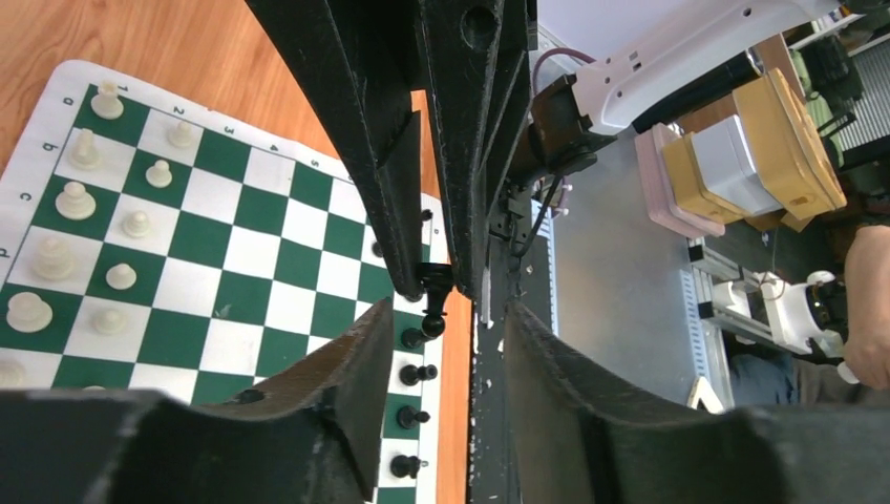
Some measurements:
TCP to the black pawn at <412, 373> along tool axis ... 9 cm.
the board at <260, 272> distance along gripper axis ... 13 cm.
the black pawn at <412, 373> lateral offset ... 3 cm left.
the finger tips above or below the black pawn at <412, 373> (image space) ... Above.
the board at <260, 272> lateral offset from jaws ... 15 cm left.
